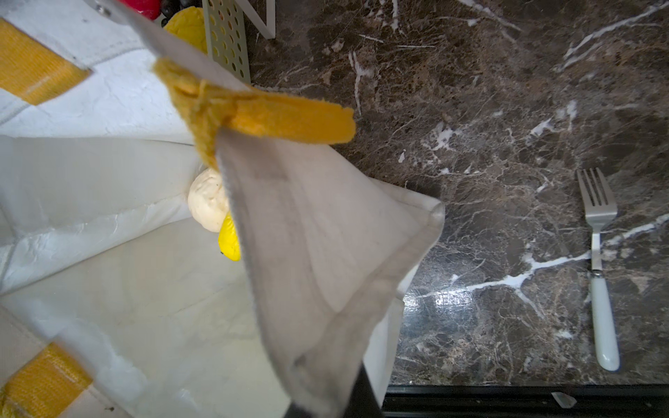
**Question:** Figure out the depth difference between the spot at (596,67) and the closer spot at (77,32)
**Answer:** about 0.136 metres

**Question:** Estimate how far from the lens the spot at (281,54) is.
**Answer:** about 0.300 metres

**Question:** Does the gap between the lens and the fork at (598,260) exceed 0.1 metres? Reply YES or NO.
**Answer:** YES

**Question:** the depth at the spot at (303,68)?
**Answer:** about 0.294 metres

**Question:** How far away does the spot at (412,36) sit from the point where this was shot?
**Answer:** about 0.261 metres

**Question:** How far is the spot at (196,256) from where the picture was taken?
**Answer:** about 0.272 metres

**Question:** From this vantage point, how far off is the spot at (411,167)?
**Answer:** about 0.269 metres

